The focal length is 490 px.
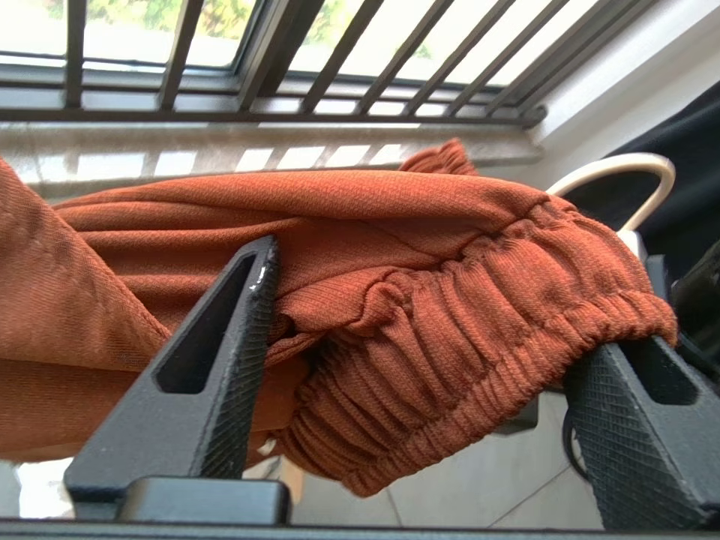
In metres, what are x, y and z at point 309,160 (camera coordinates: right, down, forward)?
(-0.102, -0.222, 0.989)

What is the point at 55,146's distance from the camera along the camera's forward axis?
72.7cm

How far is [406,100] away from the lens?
1.094 m

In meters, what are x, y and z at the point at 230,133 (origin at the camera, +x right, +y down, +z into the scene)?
(-0.236, -0.249, 0.893)

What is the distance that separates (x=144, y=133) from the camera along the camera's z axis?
80.5 cm

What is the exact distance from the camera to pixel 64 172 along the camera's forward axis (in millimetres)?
724

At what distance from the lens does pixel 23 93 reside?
68.8 centimetres

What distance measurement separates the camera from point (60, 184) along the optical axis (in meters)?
0.715

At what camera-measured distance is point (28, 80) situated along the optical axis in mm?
687

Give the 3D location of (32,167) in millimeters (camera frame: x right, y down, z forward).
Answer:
(-471, -147, 702)

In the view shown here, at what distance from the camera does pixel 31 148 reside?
70.9cm

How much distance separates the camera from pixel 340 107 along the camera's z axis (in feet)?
3.256
